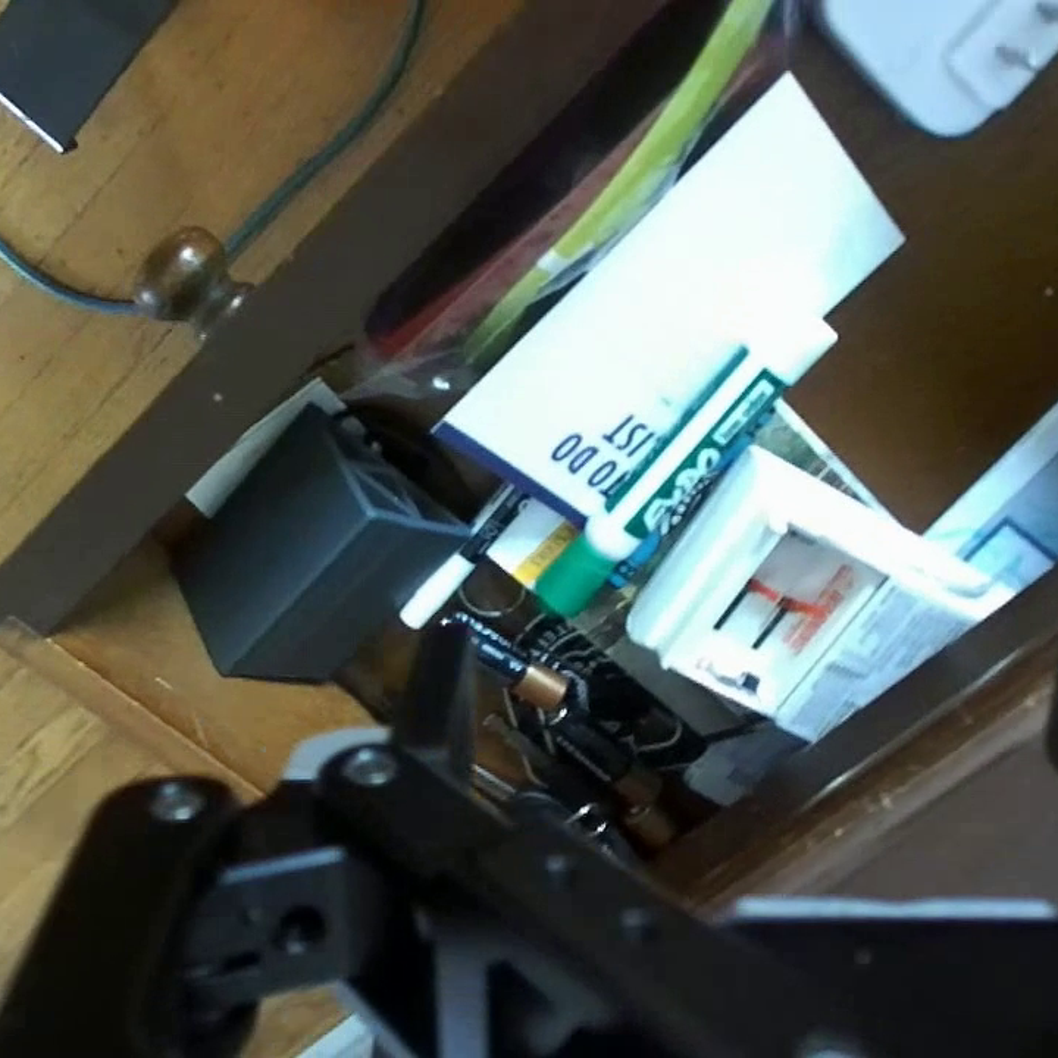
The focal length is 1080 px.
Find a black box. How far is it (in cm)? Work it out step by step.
Pixel: (306, 550)
Opposite edges: (216, 669), (392, 468)
Span in pixels = sqrt((392 - 216)^2 + (669 - 468)^2) = 267 px
Real span: about 8.2 cm
Distance = focal length * real span / span in pixels = 1080 * 8.2 / 267 = 33.2 cm
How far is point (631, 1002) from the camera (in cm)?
7.6
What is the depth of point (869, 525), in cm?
31.2
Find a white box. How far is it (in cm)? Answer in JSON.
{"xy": [803, 588], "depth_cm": 32.2}
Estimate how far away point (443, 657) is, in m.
0.14
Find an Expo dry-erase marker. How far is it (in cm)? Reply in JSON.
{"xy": [689, 469], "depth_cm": 31.8}
